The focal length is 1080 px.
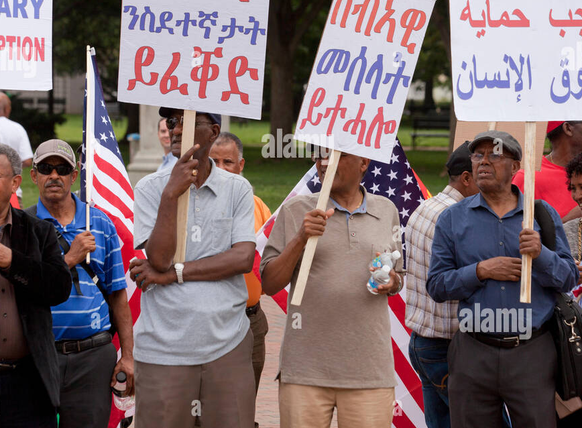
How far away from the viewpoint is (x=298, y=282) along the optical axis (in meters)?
4.92

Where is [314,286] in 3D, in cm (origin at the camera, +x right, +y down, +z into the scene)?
(11, 34, 508)

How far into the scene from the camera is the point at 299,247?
16.3ft

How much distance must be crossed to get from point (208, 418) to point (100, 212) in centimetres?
152

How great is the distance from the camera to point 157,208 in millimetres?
4990

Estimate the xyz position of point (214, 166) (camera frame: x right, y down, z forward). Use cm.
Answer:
(-36, -23, 515)

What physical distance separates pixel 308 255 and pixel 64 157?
1.46 meters

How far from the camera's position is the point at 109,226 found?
575 cm

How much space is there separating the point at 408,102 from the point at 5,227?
6688 centimetres

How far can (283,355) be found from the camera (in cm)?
514

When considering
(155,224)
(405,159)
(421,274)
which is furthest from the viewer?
(405,159)

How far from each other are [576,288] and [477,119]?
1.16 m

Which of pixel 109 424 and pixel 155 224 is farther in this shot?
pixel 109 424

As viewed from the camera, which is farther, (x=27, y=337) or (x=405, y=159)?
(x=405, y=159)

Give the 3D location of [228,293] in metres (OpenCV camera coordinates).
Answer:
(-0.28, 0.36, 4.94)

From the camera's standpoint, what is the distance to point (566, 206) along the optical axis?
6788 mm

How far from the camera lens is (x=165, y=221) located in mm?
4753

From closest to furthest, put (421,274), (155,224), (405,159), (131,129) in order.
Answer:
(155,224), (421,274), (405,159), (131,129)

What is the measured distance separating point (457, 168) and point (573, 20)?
1.05 metres

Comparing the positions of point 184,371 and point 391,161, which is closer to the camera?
point 184,371

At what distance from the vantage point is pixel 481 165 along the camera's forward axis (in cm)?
520

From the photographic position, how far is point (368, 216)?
520cm

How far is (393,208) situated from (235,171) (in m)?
1.74
